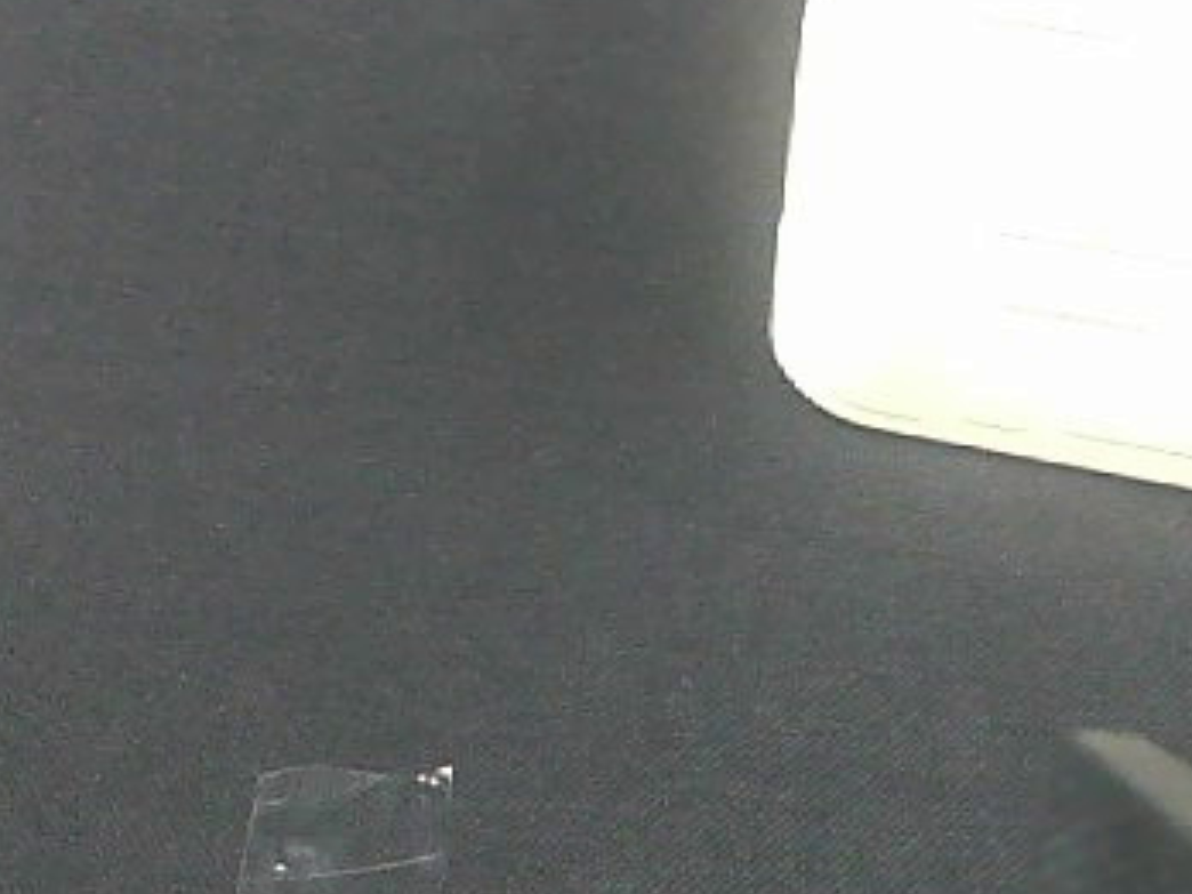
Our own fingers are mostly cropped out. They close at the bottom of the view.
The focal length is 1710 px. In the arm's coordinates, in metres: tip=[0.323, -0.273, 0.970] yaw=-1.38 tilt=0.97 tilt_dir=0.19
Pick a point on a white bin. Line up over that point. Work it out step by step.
White bin: pixel (1173, 162)
Where the gripper would land: below the picture
Offset right in the picture: about 0.151 m
Offset up in the picture: about 0.197 m
Picture right, in the arm's axes = (cos(yaw), sin(yaw)) = (cos(-1.38), sin(-1.38)) = (0.190, -0.982)
Picture up, in the arm's axes = (-sin(yaw), cos(yaw)) = (0.982, 0.190)
Move = offset right * picture right + offset up * picture up = 0.151 * (0.190, -0.982) + 0.197 * (0.982, 0.190) = (0.222, -0.111) m
Target = tip + move = (0.323, -0.273) + (0.222, -0.111) = (0.545, -0.384) m
Length of the move = sqrt(0.222^2 + (-0.111)^2) = 0.248 m
Lined up before moving (within 0.02 m)? 0.248 >= 0.02, so no
